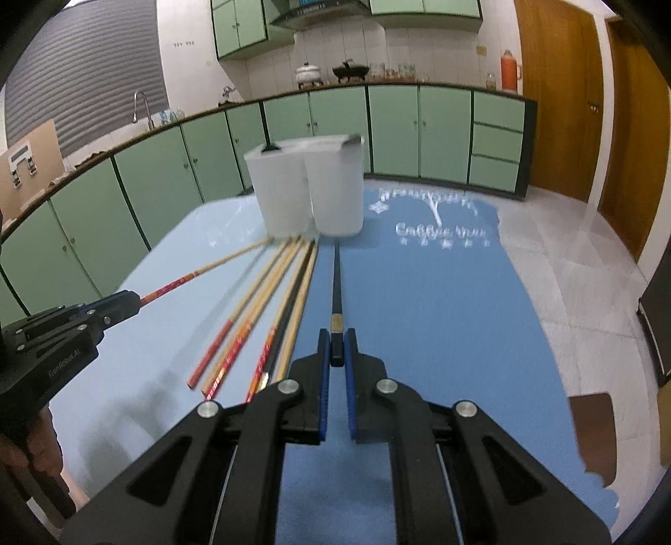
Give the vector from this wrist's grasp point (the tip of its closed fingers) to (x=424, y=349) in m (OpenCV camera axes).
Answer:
(0.072, 0.026, 0.071)

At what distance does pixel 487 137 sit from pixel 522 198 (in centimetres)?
51.9

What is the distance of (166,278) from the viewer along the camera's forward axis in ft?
1.04

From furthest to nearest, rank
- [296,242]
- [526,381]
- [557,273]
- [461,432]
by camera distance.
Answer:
[557,273] > [296,242] > [526,381] > [461,432]

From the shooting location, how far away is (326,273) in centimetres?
28.9

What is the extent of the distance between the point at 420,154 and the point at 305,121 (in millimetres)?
944

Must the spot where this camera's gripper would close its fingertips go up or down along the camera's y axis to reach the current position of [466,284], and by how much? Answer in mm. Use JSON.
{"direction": "up", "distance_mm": 26}

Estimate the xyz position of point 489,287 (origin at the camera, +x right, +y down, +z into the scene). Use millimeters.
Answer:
(165, 14, 244)

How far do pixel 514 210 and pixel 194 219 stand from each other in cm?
180.4

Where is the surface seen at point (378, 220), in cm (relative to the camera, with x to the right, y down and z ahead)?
(6.0, -7.9, 36.9)

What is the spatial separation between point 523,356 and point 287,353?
0.21m

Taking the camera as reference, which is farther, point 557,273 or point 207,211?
point 557,273

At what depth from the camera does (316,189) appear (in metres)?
0.31

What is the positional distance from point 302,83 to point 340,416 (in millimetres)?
2370

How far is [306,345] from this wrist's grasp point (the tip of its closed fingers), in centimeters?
9.5

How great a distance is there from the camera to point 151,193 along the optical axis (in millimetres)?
1172

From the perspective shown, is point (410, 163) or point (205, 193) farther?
point (410, 163)

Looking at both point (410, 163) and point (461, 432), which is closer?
point (461, 432)

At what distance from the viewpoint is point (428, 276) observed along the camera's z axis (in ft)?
0.88

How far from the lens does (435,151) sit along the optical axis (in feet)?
5.16

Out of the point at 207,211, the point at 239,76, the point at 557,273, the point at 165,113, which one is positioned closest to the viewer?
the point at 207,211

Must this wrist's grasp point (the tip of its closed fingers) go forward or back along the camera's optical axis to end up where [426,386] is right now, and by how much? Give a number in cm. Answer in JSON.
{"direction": "forward", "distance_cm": 4.4}

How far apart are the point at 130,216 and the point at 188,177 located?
0.47 metres

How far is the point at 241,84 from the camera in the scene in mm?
2072

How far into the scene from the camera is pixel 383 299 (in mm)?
249

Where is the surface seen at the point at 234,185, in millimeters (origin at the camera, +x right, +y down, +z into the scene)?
(-794, -686, 1799)

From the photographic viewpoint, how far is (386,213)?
0.38m
